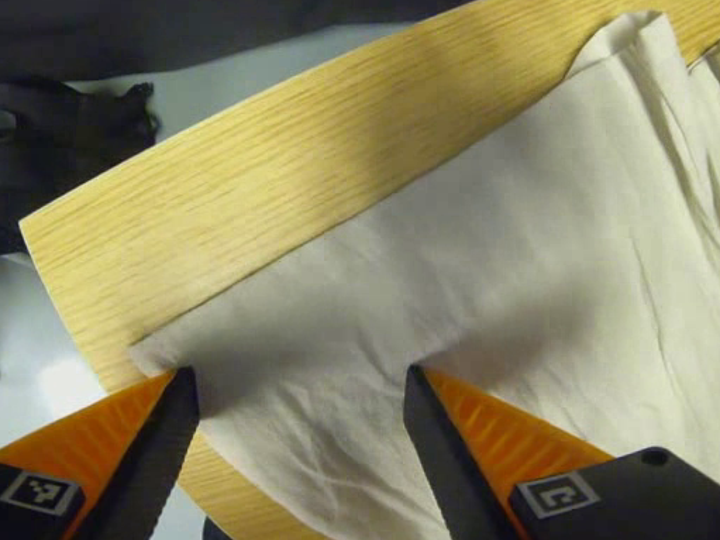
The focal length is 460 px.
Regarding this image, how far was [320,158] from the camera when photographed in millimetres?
151

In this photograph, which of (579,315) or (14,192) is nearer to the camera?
(579,315)

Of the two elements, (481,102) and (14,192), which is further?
(14,192)

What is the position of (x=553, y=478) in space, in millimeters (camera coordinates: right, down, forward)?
(44, 54, 84)

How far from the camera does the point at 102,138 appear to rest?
0.64 meters

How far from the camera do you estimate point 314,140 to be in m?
0.15

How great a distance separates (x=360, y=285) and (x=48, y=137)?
64.2 cm

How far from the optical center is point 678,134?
0.516ft

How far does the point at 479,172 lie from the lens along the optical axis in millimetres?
154

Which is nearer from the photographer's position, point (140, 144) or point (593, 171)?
point (593, 171)

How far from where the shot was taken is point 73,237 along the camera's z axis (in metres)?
0.14

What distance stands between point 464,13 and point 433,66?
0.108 ft

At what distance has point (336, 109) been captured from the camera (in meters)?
0.15

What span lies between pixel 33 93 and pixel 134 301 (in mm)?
603

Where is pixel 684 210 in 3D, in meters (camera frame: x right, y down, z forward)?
(0.145, -0.021, 0.161)

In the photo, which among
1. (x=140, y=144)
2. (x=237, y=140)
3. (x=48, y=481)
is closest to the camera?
(x=48, y=481)

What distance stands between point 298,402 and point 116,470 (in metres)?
0.08

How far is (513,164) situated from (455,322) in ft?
0.22

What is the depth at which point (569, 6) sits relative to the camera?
0.497ft

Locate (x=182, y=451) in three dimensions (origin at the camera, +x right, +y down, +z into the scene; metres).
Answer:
(-0.056, 0.072, 0.132)

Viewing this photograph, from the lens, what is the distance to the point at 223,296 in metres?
0.15

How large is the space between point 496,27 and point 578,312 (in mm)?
132

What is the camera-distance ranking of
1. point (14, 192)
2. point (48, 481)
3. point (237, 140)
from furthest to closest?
point (14, 192), point (237, 140), point (48, 481)
